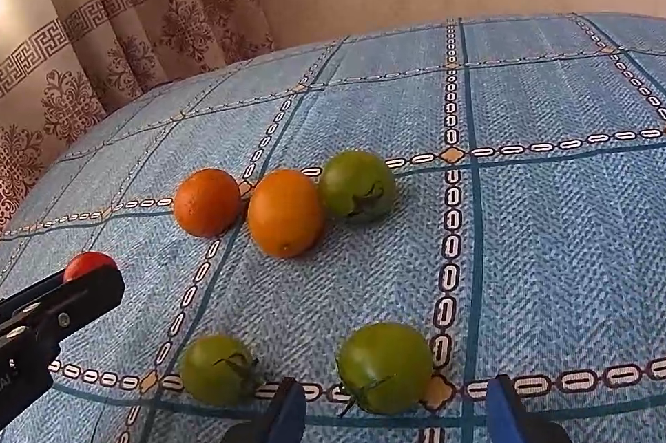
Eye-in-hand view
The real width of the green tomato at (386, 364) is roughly 3 centimeters.
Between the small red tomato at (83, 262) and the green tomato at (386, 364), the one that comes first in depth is the green tomato.
